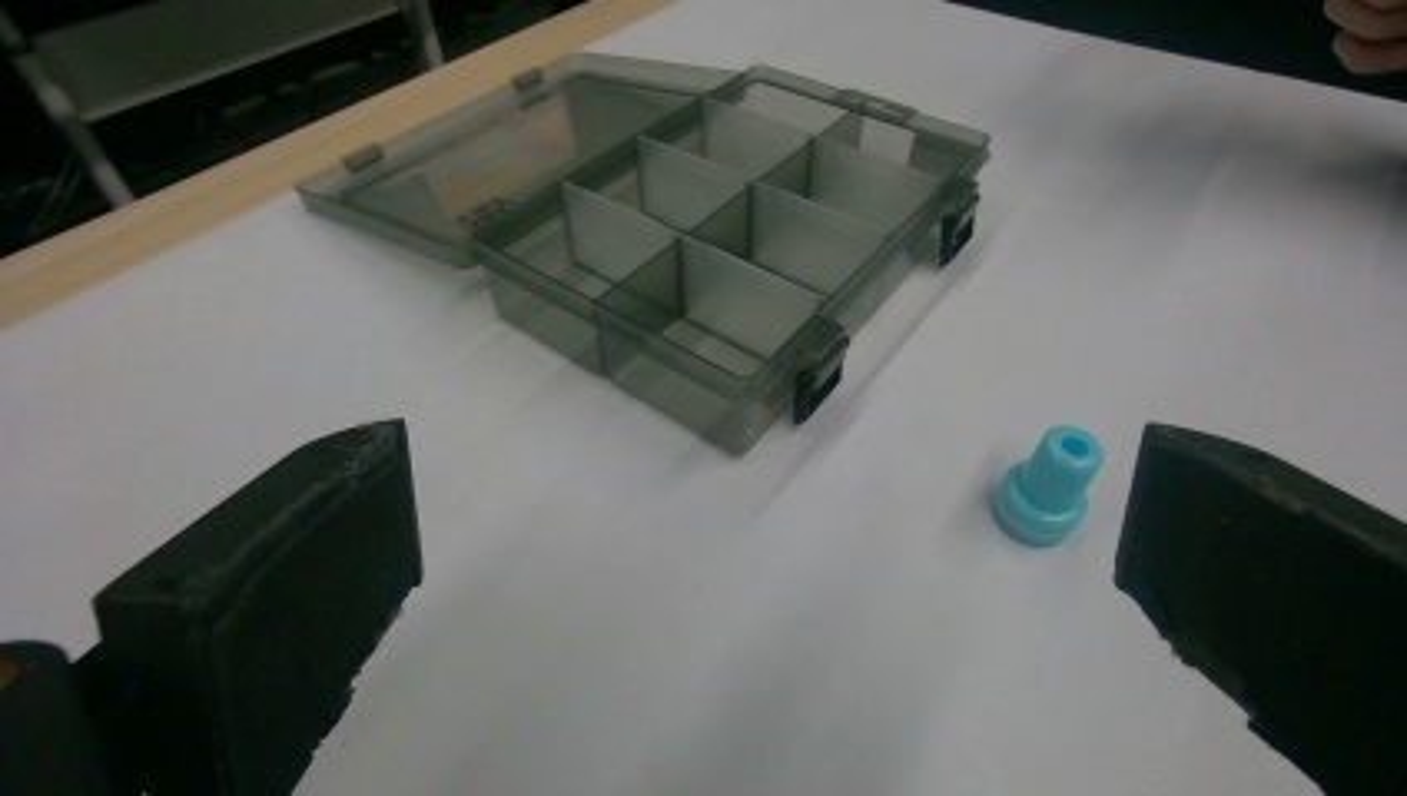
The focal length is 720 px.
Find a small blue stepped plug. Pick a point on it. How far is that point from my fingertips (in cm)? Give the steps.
Where the fingertips would meet: pixel (765, 445), depth: about 11.4 cm
Small blue stepped plug: pixel (1050, 489), depth: about 21.6 cm
Forward = object depth - fingertip depth = 21.6 - 11.4 = 10.2 cm
Right of the fingertips: about 9.5 cm
Down from the fingertips: about 2.0 cm
Total distance = sqrt(forward^2 + right^2 + down^2) = sqrt(10.2^2 + 9.5^2 + 2.0^2) = 14.1 cm
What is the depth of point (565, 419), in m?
0.267
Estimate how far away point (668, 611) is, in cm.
21.7
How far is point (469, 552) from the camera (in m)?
0.230
